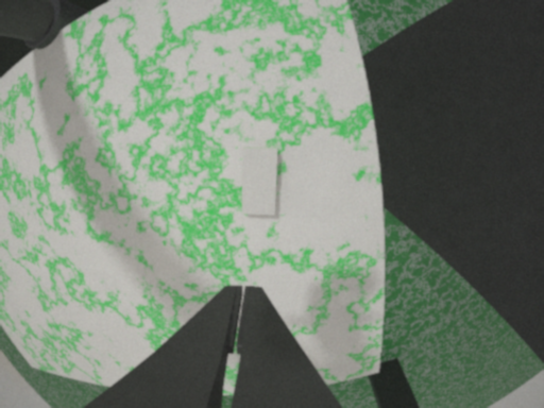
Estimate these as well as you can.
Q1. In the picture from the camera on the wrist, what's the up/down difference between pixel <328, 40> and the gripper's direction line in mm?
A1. up 162 millimetres

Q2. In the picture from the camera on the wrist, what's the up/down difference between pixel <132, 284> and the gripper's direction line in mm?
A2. down 174 millimetres

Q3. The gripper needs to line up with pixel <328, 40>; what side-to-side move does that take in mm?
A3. right 78 millimetres

